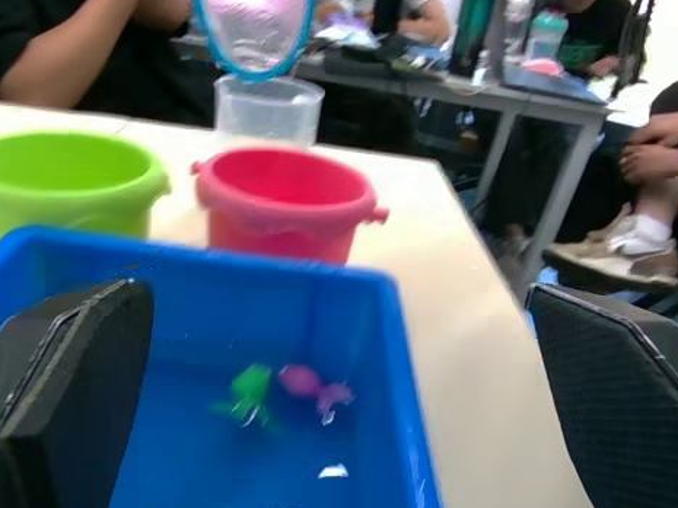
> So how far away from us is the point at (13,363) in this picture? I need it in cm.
The camera is 6.3 centimetres from the point at (13,363).
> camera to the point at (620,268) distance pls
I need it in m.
Maybe 1.306 metres.
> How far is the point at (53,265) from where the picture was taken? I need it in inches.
Estimated at 11.4 inches.
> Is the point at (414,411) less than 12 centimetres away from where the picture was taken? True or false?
false
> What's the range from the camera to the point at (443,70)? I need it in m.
I'd estimate 1.264 metres.
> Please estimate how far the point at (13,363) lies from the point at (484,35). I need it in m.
It comes to 1.280 metres.
